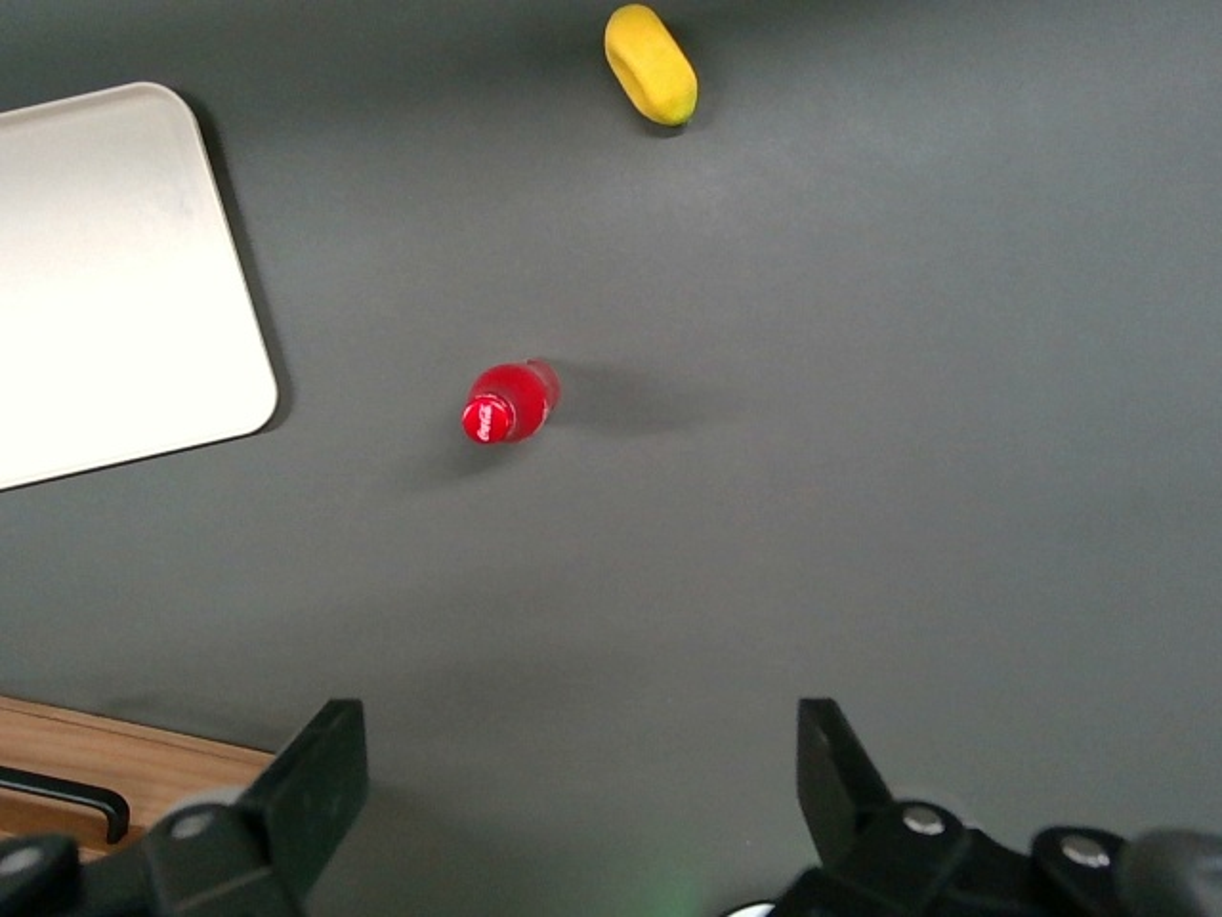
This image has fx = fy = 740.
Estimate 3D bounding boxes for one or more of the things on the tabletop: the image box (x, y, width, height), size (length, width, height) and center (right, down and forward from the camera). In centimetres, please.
1. red soda bottle: [462, 359, 97, 86], [4.8, 4.5, 16.9], [-6.4, -4.4, 51.8] cm

